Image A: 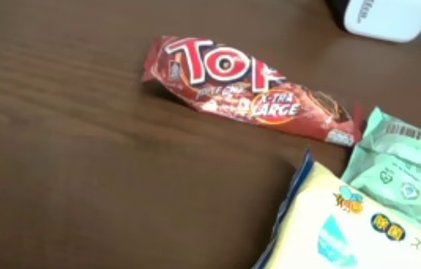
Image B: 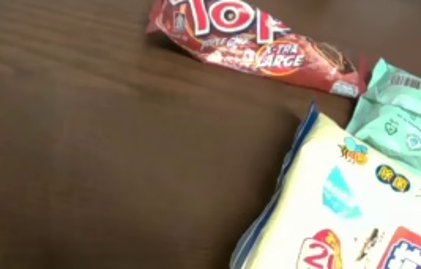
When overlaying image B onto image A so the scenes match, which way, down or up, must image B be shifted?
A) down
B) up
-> A) down
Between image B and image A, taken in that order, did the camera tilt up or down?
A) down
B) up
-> B) up
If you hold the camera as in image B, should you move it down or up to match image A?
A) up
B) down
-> A) up
